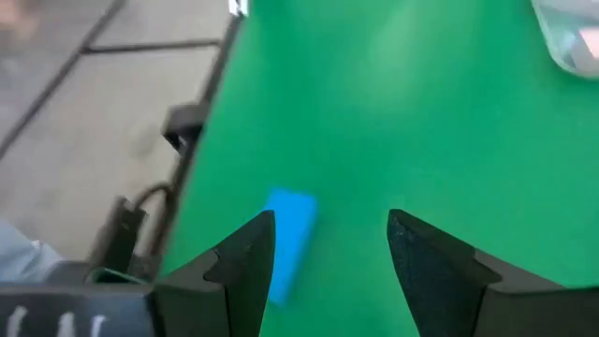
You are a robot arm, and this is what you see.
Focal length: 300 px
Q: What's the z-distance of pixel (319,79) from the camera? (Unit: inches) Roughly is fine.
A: 10 inches or so.
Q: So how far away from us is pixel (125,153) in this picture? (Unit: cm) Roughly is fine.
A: It's roughly 134 centimetres from the lens.
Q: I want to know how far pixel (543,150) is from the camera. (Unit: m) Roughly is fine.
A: Close to 0.19 metres.
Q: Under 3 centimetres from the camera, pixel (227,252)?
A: no
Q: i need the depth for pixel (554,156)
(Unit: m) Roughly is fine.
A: Depth: 0.19 metres.
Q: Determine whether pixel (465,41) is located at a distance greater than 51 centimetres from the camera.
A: no
